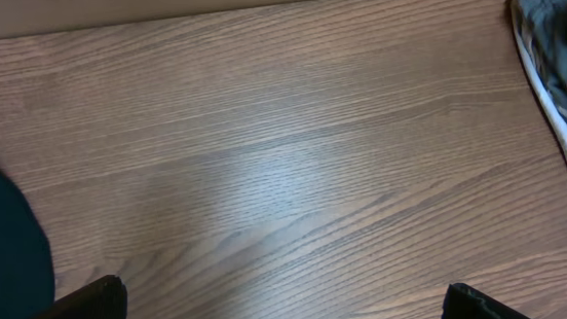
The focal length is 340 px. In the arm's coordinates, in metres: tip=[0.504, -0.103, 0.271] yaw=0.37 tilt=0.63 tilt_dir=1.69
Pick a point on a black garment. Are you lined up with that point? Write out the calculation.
Black garment: at (5, 280)
Going straight down, the gripper lands at: (240, 245)
Offset right in the image ≈ -0.223 m
Offset up in the image ≈ -0.032 m
Image right, in the arm's axes = (cos(yaw), sin(yaw)) = (cos(0.37), sin(0.37)) = (0.932, 0.362)
Image up, in the arm's axes = (-sin(yaw), cos(yaw)) = (-0.362, 0.932)
Move = offset right × image right + offset up × image up = -0.223 × (0.932, 0.362) + (-0.032) × (-0.362, 0.932) = (-0.196, -0.111) m
New position = tip + move = (0.504, -0.103) + (-0.196, -0.111) = (0.308, -0.214) m
Distance to move = √((-0.196)² + (-0.111)²) = 0.225 m
Lined up (within 0.02 m)? 0.225 ≥ 0.02, so no
